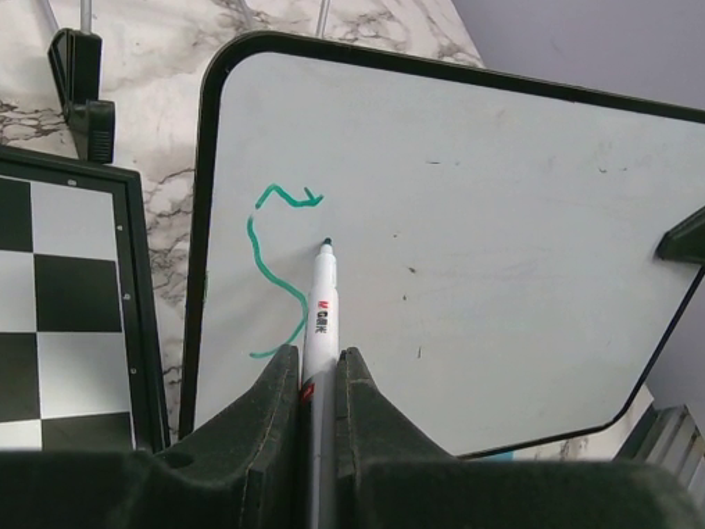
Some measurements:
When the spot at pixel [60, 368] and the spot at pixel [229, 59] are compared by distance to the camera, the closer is the spot at pixel [229, 59].
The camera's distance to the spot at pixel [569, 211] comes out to 9.7 inches.
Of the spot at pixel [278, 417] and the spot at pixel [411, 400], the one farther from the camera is the spot at pixel [411, 400].
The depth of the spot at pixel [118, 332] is 9.4 inches.
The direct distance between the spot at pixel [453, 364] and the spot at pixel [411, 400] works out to 1.1 inches.
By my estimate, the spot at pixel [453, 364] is 10.4 inches from the camera.
